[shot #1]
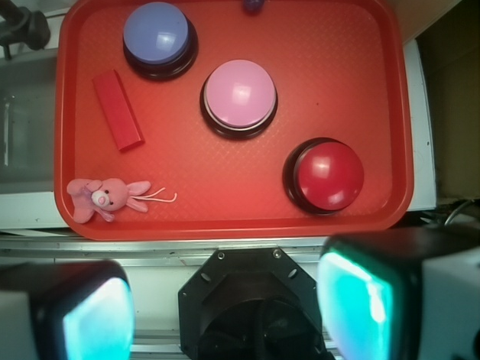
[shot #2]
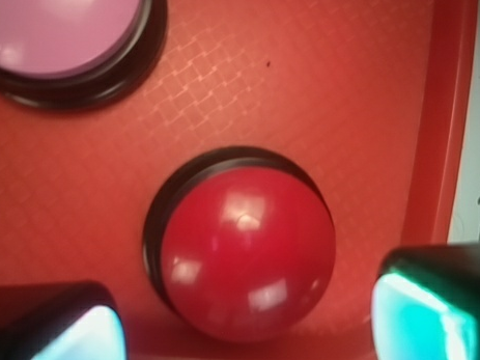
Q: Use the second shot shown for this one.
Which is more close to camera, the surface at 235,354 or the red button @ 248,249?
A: That's the red button @ 248,249.
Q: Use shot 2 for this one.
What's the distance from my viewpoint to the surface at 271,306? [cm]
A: Around 13.4 cm.
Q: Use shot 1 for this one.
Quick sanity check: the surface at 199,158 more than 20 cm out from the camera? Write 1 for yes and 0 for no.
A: 1
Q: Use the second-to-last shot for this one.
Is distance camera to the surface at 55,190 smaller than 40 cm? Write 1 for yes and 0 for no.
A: 1
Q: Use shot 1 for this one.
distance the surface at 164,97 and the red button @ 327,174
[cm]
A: Roughly 20.1 cm.
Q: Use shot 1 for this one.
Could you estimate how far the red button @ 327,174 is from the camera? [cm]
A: 26.0 cm.
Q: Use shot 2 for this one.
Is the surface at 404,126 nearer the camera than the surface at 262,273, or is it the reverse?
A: The surface at 262,273 is nearer.
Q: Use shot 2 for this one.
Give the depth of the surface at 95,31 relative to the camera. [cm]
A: Roughly 11.7 cm.
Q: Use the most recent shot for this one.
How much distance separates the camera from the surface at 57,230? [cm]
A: About 14.9 cm.
